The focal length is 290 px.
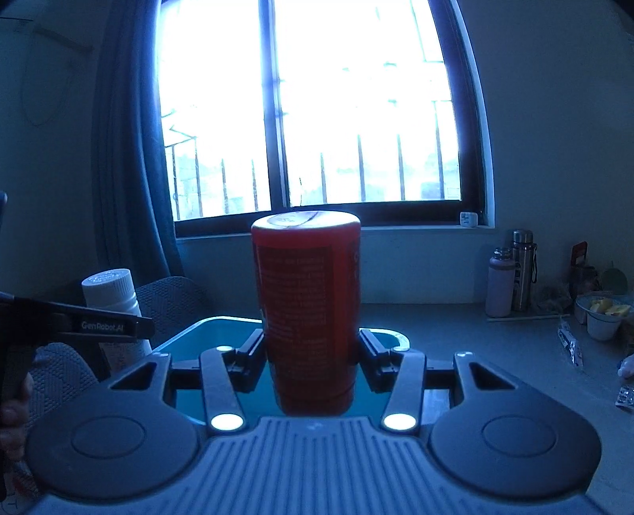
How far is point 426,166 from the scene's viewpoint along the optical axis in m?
0.968

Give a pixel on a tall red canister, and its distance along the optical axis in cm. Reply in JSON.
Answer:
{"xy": [307, 309], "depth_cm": 10.0}

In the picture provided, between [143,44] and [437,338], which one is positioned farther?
[143,44]

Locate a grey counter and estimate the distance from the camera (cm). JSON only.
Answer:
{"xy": [495, 345], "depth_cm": 58.3}

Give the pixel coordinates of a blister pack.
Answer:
(626,396)

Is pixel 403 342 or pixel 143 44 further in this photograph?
pixel 143 44

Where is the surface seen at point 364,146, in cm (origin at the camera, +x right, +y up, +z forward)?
(17.1, 43.7, 100.6)

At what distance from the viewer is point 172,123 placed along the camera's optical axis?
115.3 centimetres

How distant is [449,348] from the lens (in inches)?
24.23

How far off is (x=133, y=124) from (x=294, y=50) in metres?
0.682

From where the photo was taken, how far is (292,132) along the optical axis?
1.053 metres

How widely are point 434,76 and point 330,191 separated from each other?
610mm

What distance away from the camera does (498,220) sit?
76.2 centimetres

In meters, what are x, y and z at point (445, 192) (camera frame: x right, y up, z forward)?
(0.460, 0.267, 0.972)

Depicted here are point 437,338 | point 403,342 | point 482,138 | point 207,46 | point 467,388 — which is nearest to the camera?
point 467,388

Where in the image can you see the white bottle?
(113, 297)

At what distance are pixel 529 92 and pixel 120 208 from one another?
1476 millimetres

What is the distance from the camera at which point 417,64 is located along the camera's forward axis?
86.4cm

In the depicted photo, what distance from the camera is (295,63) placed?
962mm

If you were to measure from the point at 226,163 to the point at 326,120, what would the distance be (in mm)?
456

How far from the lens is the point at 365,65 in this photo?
2.995 ft
